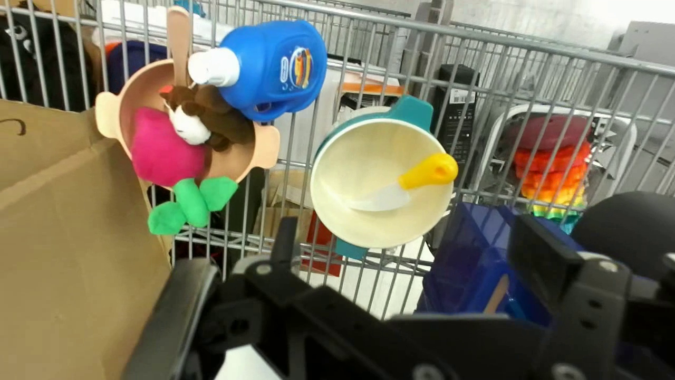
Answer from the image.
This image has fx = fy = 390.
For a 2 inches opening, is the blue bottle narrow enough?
No.
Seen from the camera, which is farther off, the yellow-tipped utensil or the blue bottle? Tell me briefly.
Probably the yellow-tipped utensil.
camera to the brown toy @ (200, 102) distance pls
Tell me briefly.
Roughly 11.8 inches.
